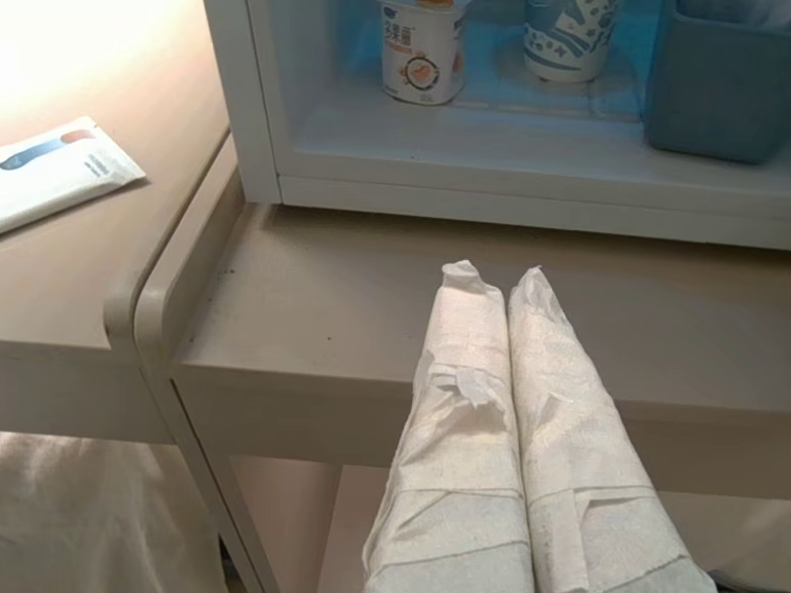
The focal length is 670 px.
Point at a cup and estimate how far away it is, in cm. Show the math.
Pixel: (554, 56)
Endpoints: (524, 29), (612, 29)
Size in pixels = 612 - 524 = 88 px
Actual size: about 5.4 cm
Depth = focal length * actual size / size in pixels = 670 * 5.4 / 88 = 41.1 cm
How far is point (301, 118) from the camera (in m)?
0.382
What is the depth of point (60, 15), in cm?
61.1
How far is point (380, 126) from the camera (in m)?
0.394
